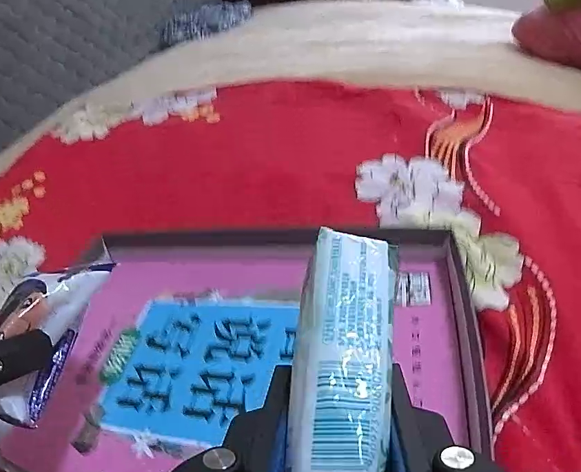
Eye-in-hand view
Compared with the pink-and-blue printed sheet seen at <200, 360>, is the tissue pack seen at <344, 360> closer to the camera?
yes
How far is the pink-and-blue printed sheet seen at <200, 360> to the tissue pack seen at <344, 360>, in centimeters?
19.0
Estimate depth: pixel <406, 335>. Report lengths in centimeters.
25.4
